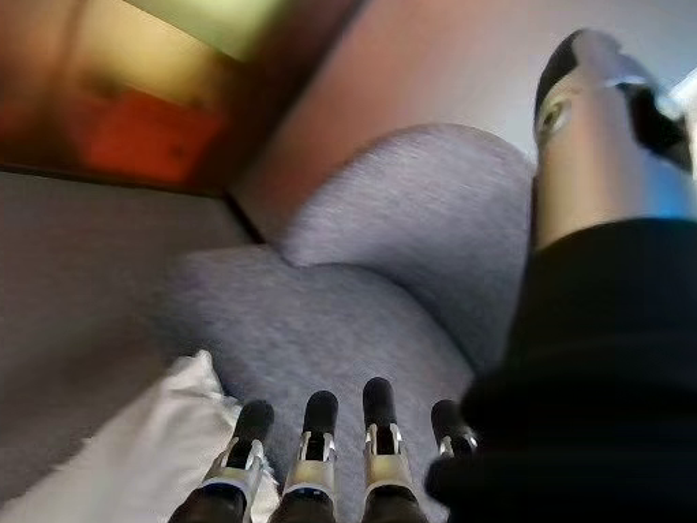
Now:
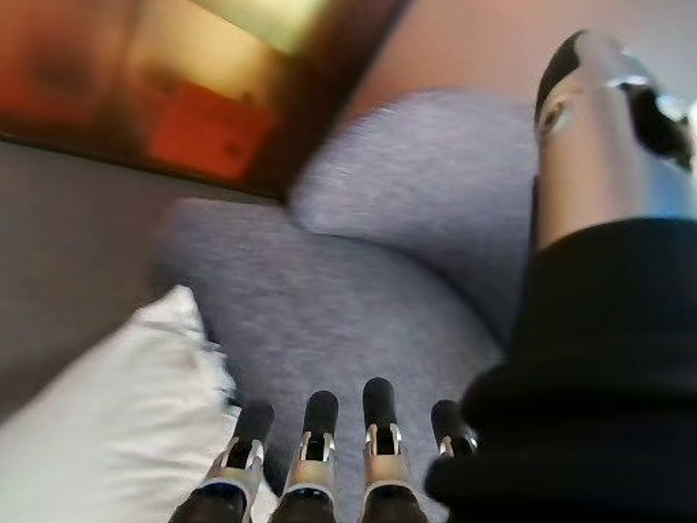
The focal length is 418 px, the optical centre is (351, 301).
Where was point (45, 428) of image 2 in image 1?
[83, 507]
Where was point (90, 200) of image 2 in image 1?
[33, 223]
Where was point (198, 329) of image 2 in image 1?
[218, 387]
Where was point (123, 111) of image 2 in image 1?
[60, 121]
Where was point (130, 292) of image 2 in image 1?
[95, 324]
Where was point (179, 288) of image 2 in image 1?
[200, 353]
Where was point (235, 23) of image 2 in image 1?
[183, 30]
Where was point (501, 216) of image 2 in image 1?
[460, 236]
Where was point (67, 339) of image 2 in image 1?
[40, 385]
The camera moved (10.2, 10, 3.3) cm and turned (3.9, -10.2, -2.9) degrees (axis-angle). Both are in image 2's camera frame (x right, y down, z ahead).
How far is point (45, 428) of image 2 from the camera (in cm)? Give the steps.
Same point in image 1: (83, 507)
Lens distortion: small
Without the rotation = (83, 507) rotated by (-3.9, 10.2, 2.9) degrees = (162, 511)
Disparity in x = 162 - 45 = 117 px
Pixels from centre = 162 - 351 = -189 px
Depth = (focal length * move right - pixels from centre * move ahead) / disparity = (418 * 10.2 - (-189) * 3.3) / 117 = (4263.6 - (-623.7)) / 117 = 4887.3 / 117 = 41.8 cm
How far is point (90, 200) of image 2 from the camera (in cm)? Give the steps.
Same point in image 1: (33, 223)
Lens distortion: small
Without the rotation = (33, 223) rotated by (-3.9, 10.2, 2.9) degrees = (143, 246)
Disparity in x = 143 - 90 = 53 px
Pixels from centre = 143 - 351 = -208 px
Depth = (focal length * move right - pixels from centre * move ahead) / disparity = (418 * 10.2 - (-208) * 3.3) / 53 = (4263.6 - (-686.4)) / 53 = 4950 / 53 = 93.4 cm
